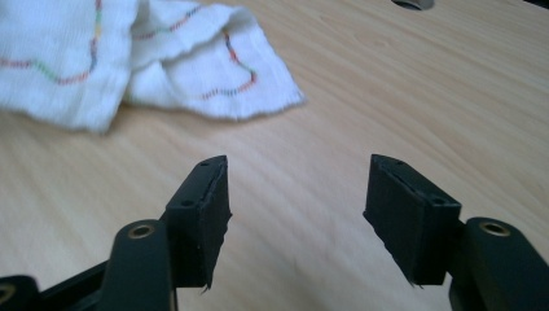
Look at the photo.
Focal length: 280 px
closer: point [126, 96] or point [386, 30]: point [126, 96]
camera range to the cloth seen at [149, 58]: 20.4 cm
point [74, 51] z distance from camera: 18.1 cm
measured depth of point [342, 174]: 17.5 cm
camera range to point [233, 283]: 13.8 cm
